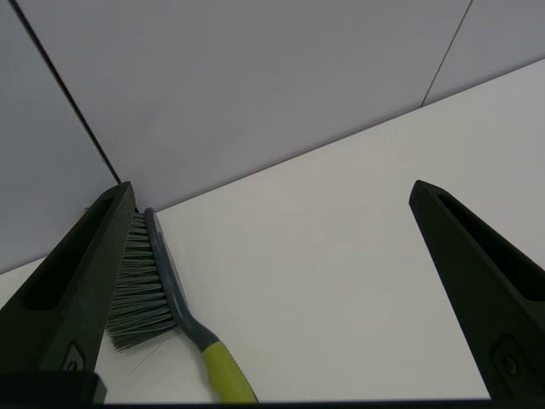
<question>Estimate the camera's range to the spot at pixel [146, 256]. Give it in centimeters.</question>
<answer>Around 36 cm</answer>
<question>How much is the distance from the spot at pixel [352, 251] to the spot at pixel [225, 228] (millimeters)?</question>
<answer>Around 139 mm</answer>
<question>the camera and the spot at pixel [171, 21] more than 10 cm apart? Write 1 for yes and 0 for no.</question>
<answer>1</answer>
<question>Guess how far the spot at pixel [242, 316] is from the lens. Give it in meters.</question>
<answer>Around 0.35 m</answer>
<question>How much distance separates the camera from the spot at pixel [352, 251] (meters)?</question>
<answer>Around 0.39 m</answer>
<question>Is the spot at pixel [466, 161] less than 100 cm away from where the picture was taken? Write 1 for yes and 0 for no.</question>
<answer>1</answer>
